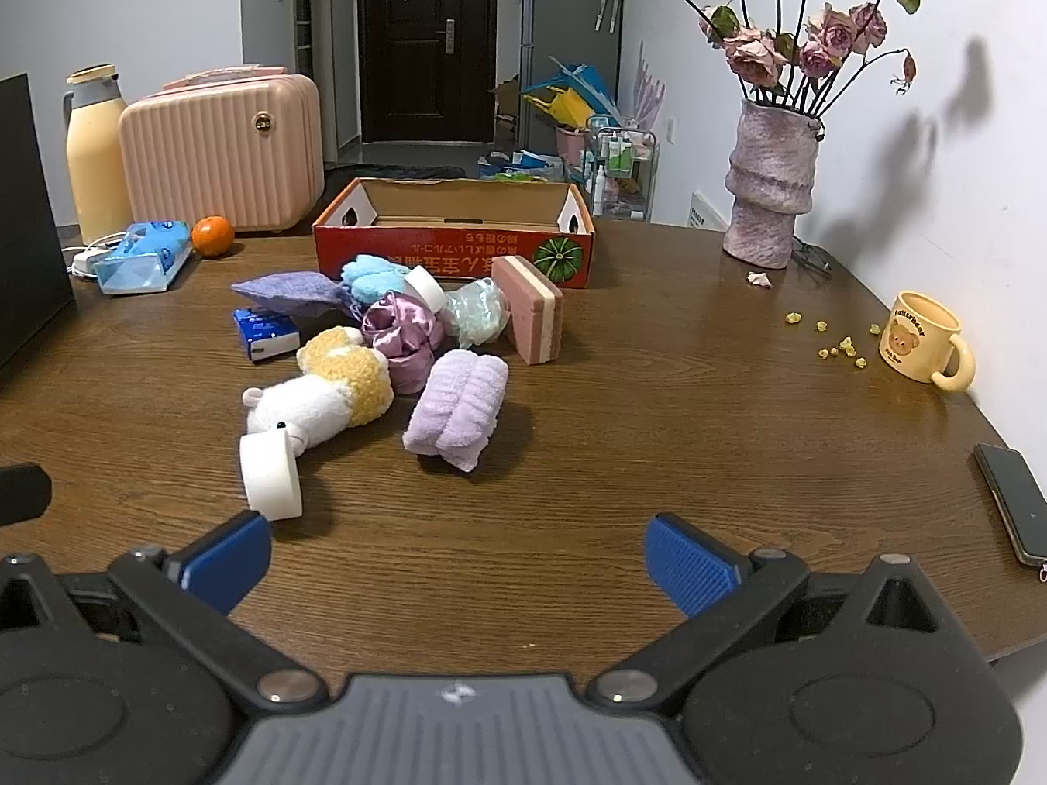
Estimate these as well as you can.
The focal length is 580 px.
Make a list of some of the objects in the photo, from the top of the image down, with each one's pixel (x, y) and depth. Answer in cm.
- yellow thermos jug: [94, 105], 73.5 cm
- pink suitcase: [242, 145], 74.7 cm
- purple ceramic vase: [770, 177], 68.7 cm
- red cardboard box: [451, 228], 64.8 cm
- orange fruit: [210, 236], 75.1 cm
- blue small box: [149, 256], 65.6 cm
- white tape roll: [419, 283], 52.6 cm
- blue small box: [264, 335], 53.6 cm
- yellow mug: [920, 337], 50.6 cm
- plush toy: [344, 383], 43.1 cm
- purple rolled towel: [454, 418], 40.1 cm
- white tape roll: [268, 465], 34.9 cm

